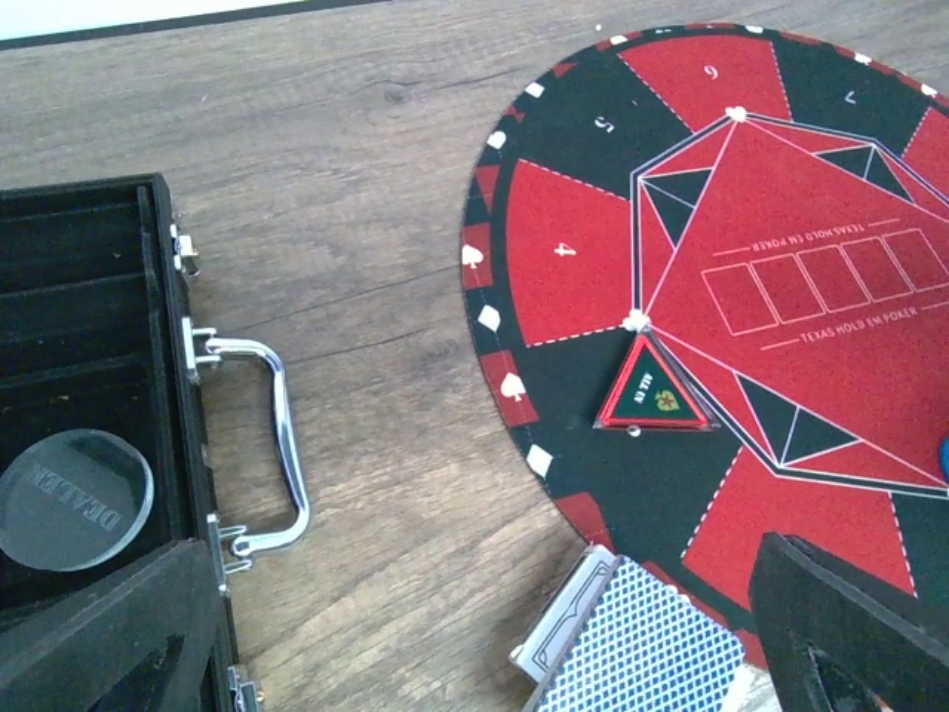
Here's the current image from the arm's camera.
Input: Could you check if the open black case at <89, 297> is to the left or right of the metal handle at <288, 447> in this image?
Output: Left
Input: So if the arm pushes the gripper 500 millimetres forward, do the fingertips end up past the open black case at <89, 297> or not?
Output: Yes
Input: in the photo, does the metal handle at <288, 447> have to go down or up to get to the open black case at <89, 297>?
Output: Up
